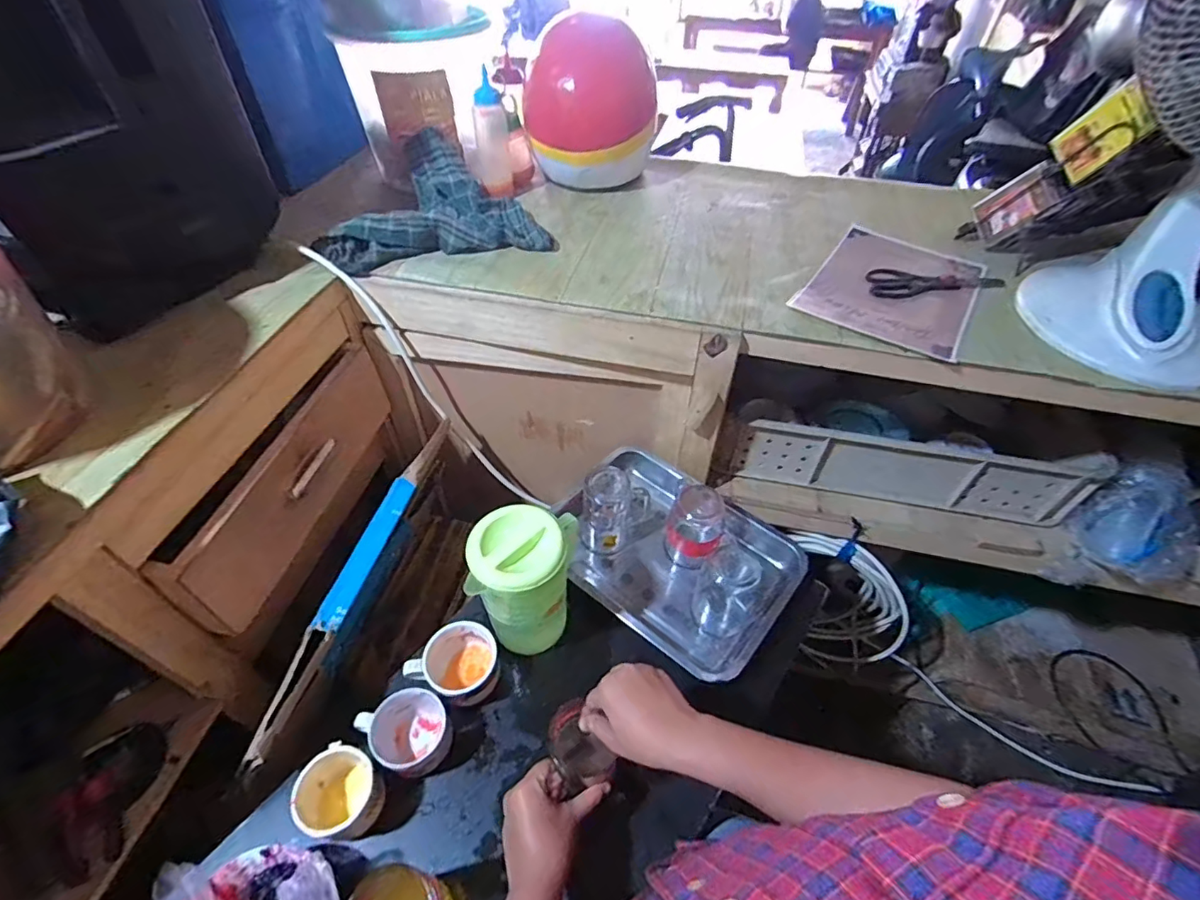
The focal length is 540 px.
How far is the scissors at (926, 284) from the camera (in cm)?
81.6
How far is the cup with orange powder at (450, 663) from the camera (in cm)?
67.5
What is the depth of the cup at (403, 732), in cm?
62.2
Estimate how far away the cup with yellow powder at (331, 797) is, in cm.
57.5
